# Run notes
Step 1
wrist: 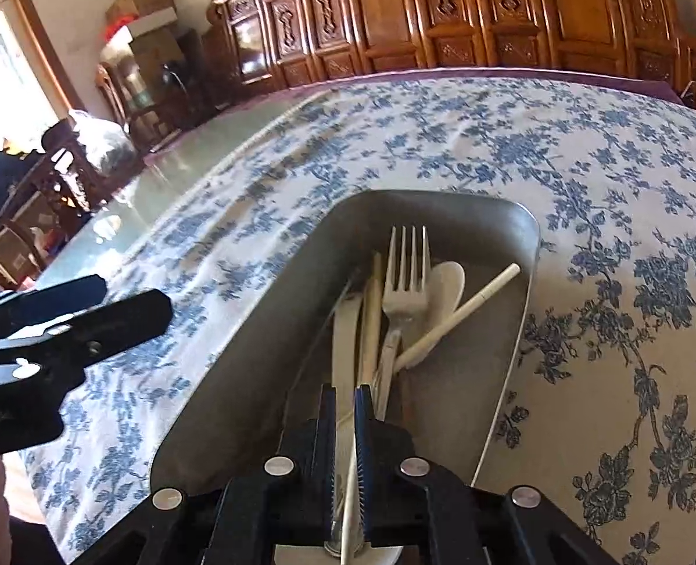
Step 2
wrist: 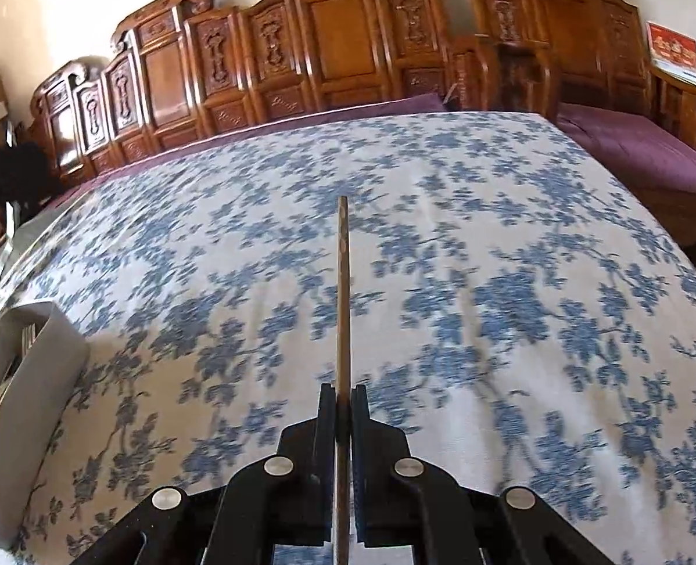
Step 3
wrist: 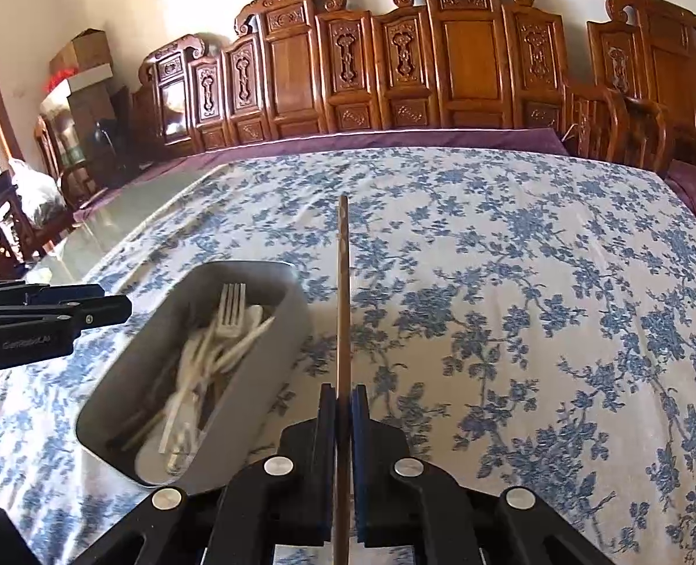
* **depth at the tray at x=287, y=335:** 267 millimetres.
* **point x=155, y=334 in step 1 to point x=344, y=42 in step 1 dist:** 1465 millimetres.
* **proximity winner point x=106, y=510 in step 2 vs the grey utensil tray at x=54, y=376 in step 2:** Point x=106, y=510 in step 2.
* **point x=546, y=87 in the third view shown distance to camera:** 972 millimetres.
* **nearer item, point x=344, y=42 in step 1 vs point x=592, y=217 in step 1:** Point x=592, y=217 in step 1.
